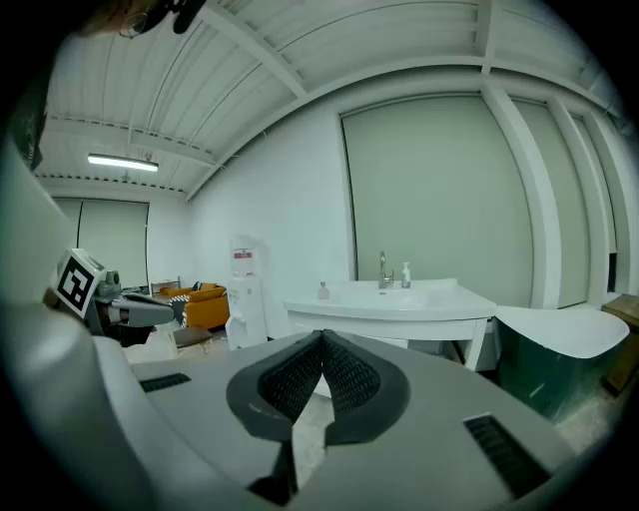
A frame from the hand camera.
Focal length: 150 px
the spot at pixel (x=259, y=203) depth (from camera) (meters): 1.72
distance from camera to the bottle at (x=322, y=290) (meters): 0.91
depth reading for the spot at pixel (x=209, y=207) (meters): 2.52
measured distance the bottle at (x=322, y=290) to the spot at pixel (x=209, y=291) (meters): 1.84
